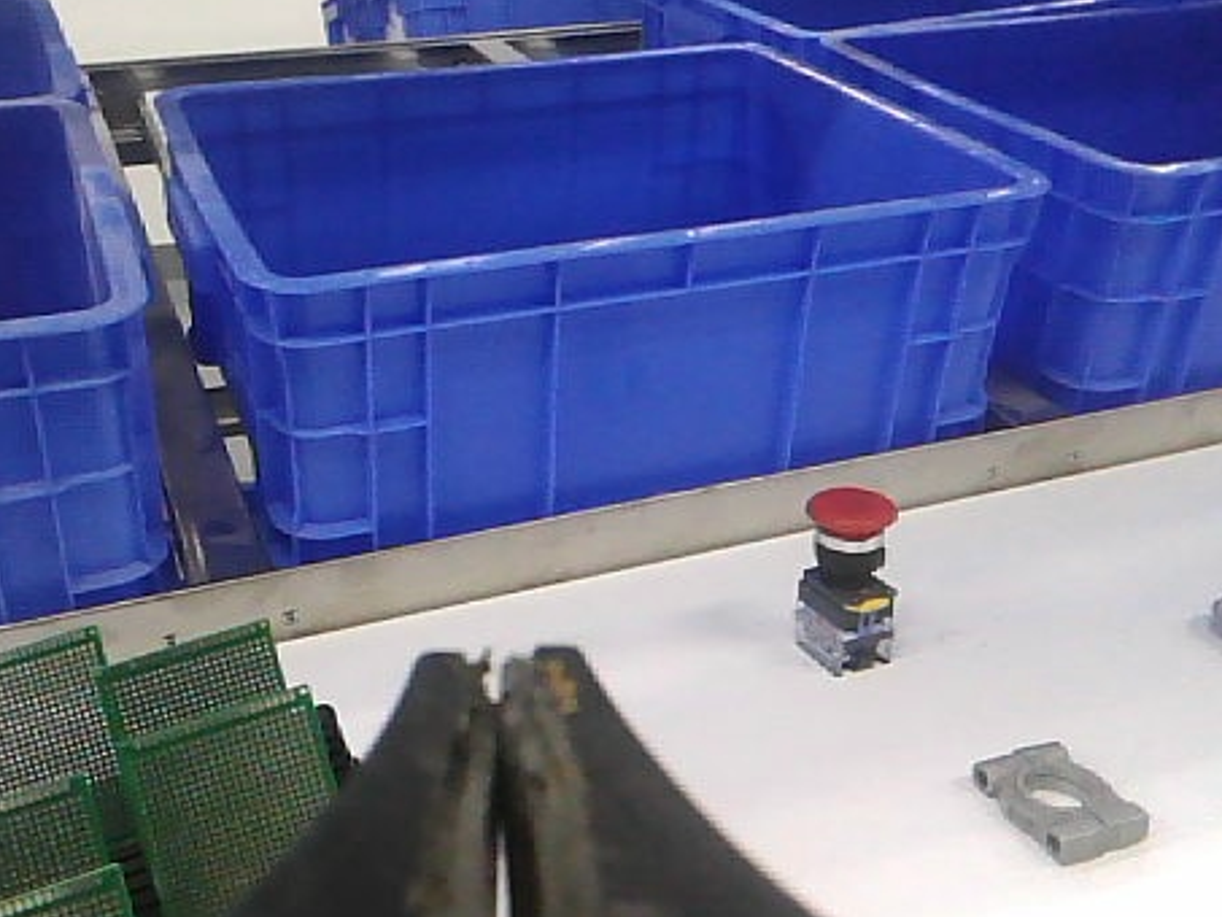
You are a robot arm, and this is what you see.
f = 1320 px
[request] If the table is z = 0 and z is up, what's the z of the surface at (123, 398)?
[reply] approximately 13.7 centimetres
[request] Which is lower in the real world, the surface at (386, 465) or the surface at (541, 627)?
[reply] the surface at (541, 627)
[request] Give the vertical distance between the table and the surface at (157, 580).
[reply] approximately 3.6 centimetres
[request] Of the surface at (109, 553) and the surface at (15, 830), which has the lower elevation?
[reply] the surface at (109, 553)
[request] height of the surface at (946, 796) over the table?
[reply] approximately 0.0 centimetres
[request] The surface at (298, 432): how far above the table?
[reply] approximately 10.5 centimetres
